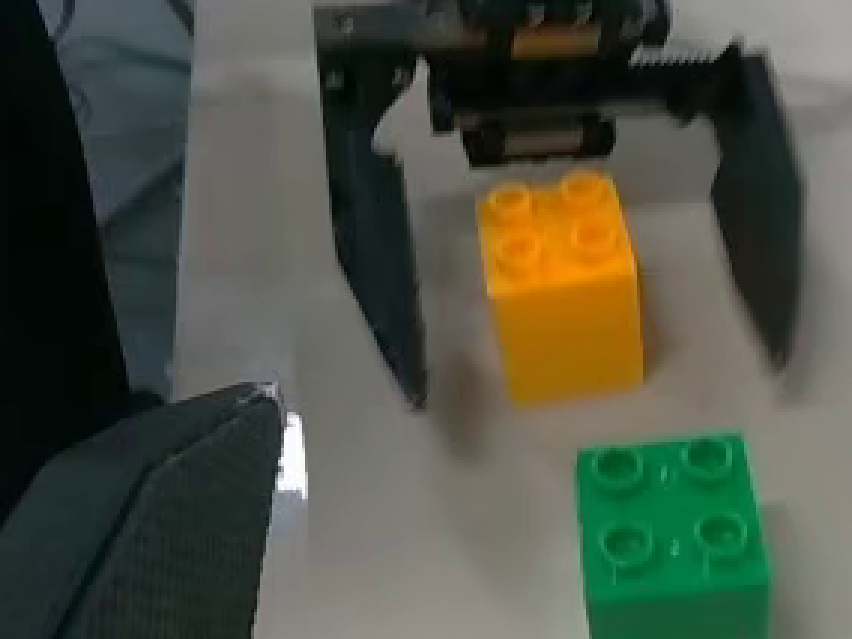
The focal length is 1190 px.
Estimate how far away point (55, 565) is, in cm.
6.6
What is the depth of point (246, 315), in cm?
28.7
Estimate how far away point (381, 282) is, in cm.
24.1
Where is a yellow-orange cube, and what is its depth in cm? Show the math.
Pixel: (560, 285)
Edges: (545, 180), (582, 398)
Span in pixels = sqrt((582 - 545)**2 + (398 - 180)**2) = 221 px
Real span ~ 4.7 cm
Distance from the camera = focal length * real span / span in pixels = 1190 * 4.7 / 221 = 25.3 cm
